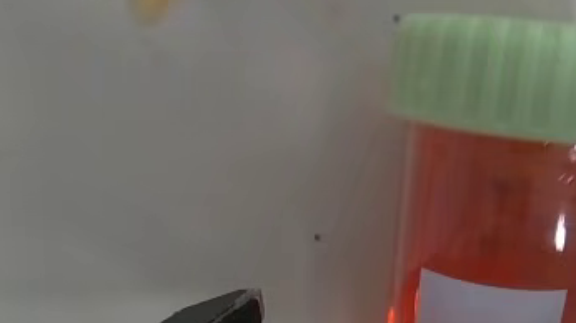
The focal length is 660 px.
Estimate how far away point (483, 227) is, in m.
0.089
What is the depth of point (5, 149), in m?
0.106
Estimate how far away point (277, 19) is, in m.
0.099
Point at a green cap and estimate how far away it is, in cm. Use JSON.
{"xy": [526, 79], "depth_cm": 7.8}
